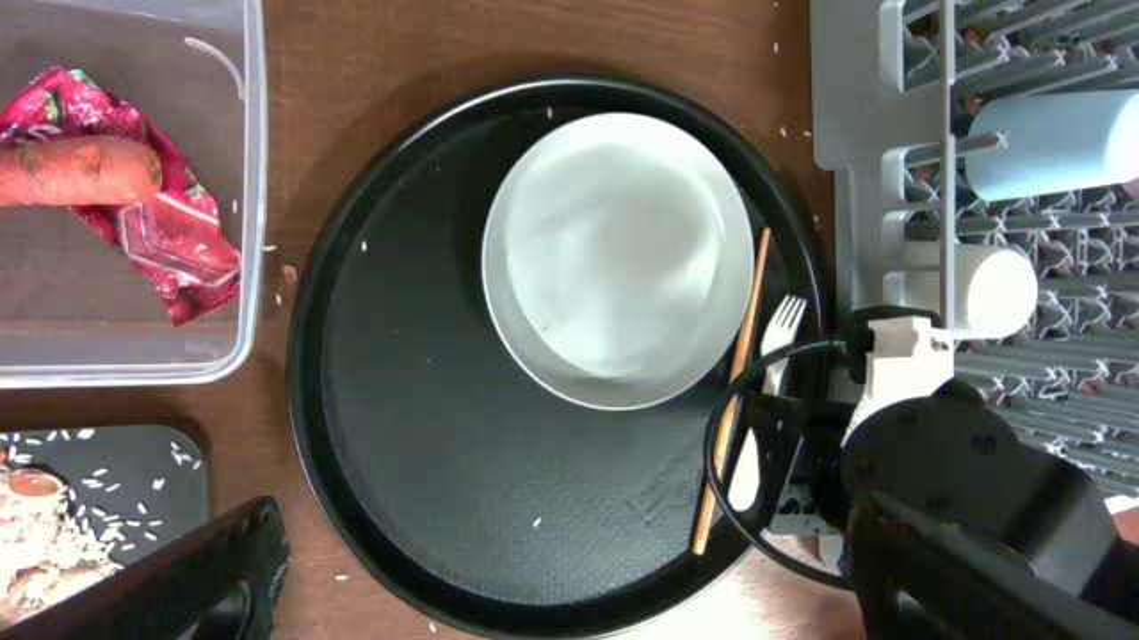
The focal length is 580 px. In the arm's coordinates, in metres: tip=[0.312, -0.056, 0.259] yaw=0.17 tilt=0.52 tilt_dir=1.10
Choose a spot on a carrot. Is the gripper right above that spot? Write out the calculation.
Carrot: pixel (73, 169)
Going straight down, the gripper lands at: (426, 355)
Error right in the image ≈ -0.161 m
Error up in the image ≈ 0.094 m
Image right, in the arm's axes = (cos(yaw), sin(yaw)) = (cos(0.17), sin(0.17)) = (0.986, 0.169)
Image up, in the arm's axes = (-sin(yaw), cos(yaw)) = (-0.169, 0.986)
Move = error right × image right + error up × image up = -0.161 × (0.986, 0.169) + 0.094 × (-0.169, 0.986) = (-0.175, 0.065) m
New position = tip + move = (0.312, -0.056) + (-0.175, 0.065) = (0.137, 0.009) m
Distance to move = √((-0.175)² + 0.065²) = 0.187 m
Lined up (within 0.02 m)? 0.187 ≥ 0.02, so no
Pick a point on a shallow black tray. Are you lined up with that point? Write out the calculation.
Shallow black tray: pixel (153, 472)
Going straight down, the gripper lands at: (426, 355)
Error right in the image ≈ -0.142 m
Error up in the image ≈ -0.058 m
Image right, in the arm's axes = (cos(yaw), sin(yaw)) = (cos(0.17), sin(0.17)) = (0.986, 0.169)
Image up, in the arm's axes = (-sin(yaw), cos(yaw)) = (-0.169, 0.986)
Move = error right × image right + error up × image up = -0.142 × (0.986, 0.169) + (-0.058) × (-0.169, 0.986) = (-0.130, -0.081) m
New position = tip + move = (0.312, -0.056) + (-0.130, -0.081) = (0.182, -0.137) m
Distance to move = √((-0.130)² + (-0.081)²) = 0.153 m
Lined up (within 0.02 m)? 0.153 ≥ 0.02, so no
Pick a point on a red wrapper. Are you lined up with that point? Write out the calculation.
Red wrapper: pixel (178, 249)
Going straight down, the gripper lands at: (426, 355)
Error right in the image ≈ -0.126 m
Error up in the image ≈ 0.059 m
Image right, in the arm's axes = (cos(yaw), sin(yaw)) = (cos(0.17), sin(0.17)) = (0.986, 0.169)
Image up, in the arm's axes = (-sin(yaw), cos(yaw)) = (-0.169, 0.986)
Move = error right × image right + error up × image up = -0.126 × (0.986, 0.169) + 0.059 × (-0.169, 0.986) = (-0.134, 0.037) m
New position = tip + move = (0.312, -0.056) + (-0.134, 0.037) = (0.178, -0.019) m
Distance to move = √((-0.134)² + 0.037²) = 0.139 m
Lined up (within 0.02 m)? 0.139 ≥ 0.02, so no
